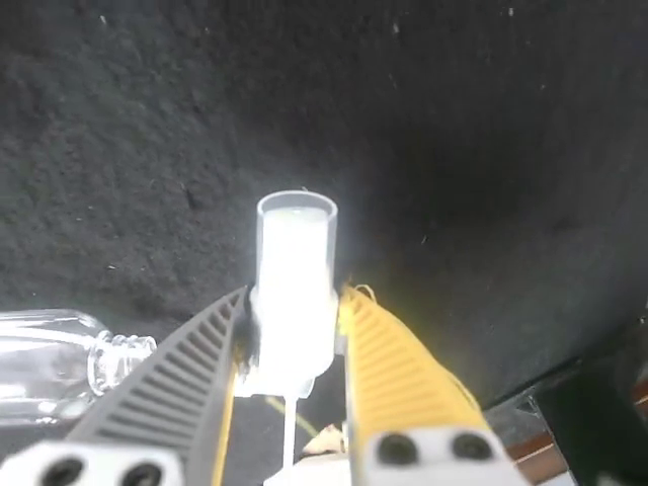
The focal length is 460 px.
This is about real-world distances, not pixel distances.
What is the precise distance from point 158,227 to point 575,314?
6.86 inches

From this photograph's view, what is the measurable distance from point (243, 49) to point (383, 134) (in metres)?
0.05

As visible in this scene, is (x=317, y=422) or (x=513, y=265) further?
(x=317, y=422)

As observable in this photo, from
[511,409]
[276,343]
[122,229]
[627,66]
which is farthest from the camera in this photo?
[511,409]

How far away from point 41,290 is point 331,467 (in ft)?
0.48

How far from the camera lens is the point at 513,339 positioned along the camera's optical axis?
7.93 inches

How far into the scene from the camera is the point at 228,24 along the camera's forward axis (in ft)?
0.45

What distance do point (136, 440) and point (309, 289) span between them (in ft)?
0.17

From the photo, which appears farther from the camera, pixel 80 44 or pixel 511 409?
pixel 511 409

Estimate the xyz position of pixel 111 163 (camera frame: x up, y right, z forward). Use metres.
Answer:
(0.026, -0.069, 0.159)

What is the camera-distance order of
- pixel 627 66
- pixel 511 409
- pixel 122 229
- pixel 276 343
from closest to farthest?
1. pixel 276 343
2. pixel 627 66
3. pixel 122 229
4. pixel 511 409

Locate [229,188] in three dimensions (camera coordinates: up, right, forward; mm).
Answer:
(18, -30, 164)

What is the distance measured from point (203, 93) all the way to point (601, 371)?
0.20 m

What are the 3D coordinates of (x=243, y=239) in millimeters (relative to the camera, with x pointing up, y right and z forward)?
(-1, -26, 174)

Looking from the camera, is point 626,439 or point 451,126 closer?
point 451,126

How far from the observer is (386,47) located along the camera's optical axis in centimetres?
14.1

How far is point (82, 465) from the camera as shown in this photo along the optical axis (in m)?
0.07

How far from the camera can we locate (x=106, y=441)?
7.9 cm

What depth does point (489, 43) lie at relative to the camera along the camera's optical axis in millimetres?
141

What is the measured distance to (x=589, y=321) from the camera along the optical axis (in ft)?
0.65

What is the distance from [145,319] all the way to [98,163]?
0.228ft

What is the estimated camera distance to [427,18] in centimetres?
13.7

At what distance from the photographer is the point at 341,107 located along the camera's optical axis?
150 millimetres
